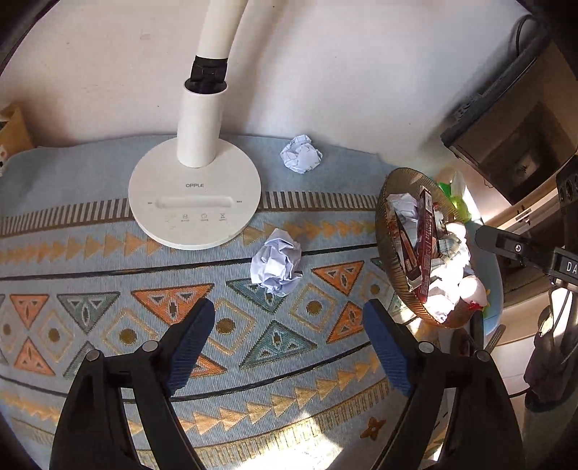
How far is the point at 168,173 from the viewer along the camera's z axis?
0.219 meters

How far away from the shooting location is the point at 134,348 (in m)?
0.154

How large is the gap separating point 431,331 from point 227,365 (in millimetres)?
326

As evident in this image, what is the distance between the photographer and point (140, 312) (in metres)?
0.171

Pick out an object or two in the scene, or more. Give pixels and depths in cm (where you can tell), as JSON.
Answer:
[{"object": "round woven basket", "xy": [382, 216]}, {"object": "crumpled paper ball", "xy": [276, 265], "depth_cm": 19.6}]

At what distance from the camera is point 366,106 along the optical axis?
260 mm

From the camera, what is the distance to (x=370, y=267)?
0.974 feet

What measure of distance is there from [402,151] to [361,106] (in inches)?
6.03

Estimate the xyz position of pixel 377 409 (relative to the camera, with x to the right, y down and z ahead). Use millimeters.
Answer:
(118, 218, 212)

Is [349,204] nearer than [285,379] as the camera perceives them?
No

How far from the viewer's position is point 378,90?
0.233 metres

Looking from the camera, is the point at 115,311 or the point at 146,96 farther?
the point at 146,96

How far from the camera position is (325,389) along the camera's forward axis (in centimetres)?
20.5

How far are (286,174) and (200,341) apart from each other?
0.260 metres

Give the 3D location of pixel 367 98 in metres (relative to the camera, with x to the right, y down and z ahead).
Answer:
(0.111, -0.197, 0.246)

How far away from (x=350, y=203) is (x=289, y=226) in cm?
11.8

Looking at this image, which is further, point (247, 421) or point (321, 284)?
point (321, 284)

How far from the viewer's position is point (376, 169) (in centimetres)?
39.3
